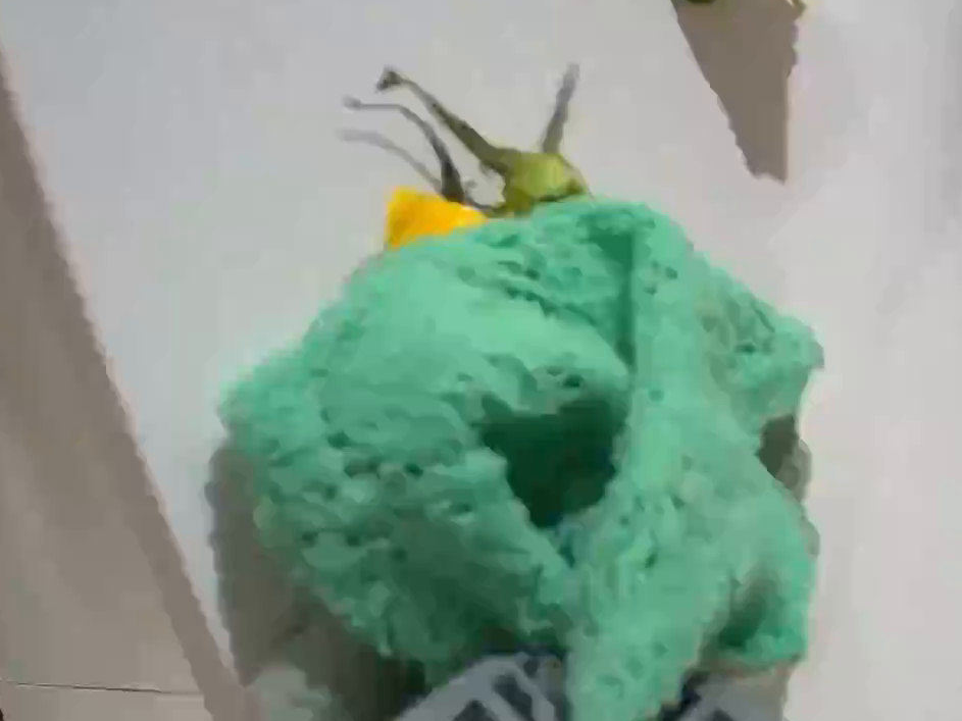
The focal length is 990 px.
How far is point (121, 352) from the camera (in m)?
0.11
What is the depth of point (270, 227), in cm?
13.0
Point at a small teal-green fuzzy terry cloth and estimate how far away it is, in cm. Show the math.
Pixel: (506, 443)
Endpoints: (371, 261), (752, 666)
Size in pixels = sqrt((752 - 371)^2 + (666 - 261)^2) = 556 px
Actual size: about 6.3 cm
Depth = focal length * actual size / size in pixels = 990 * 6.3 / 556 = 11.2 cm
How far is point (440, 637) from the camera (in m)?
0.10
